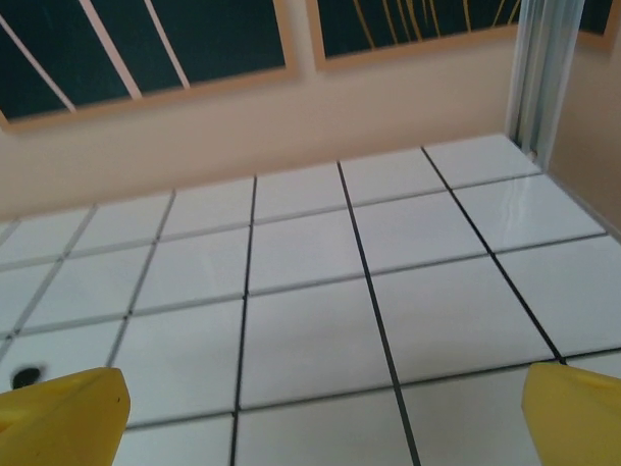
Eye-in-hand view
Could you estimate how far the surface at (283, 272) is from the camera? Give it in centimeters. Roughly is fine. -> Depth: 34 cm.
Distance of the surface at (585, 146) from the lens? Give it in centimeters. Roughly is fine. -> Somewhere near 41 cm.
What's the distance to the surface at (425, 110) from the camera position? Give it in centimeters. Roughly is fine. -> Looks like 47 cm.
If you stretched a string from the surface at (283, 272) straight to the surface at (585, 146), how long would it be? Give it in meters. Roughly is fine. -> I get 0.33 m.
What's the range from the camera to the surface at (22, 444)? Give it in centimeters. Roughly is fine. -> Roughly 6 cm from the viewpoint.
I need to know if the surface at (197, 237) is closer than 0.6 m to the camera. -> yes
